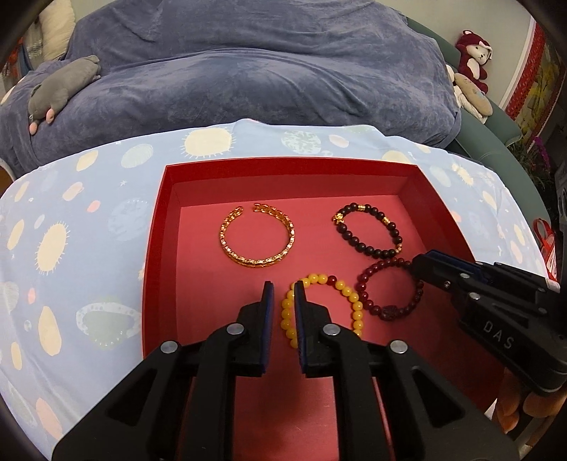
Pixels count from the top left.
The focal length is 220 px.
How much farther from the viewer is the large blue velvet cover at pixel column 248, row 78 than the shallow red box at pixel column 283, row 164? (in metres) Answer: by 0.375 metres
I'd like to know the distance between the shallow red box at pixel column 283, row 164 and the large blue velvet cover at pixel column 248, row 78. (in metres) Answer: About 0.568 metres apart.
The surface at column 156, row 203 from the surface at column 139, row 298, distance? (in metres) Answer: Somewhere around 0.074 metres.
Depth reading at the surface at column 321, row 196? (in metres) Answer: The depth is 0.206 metres.
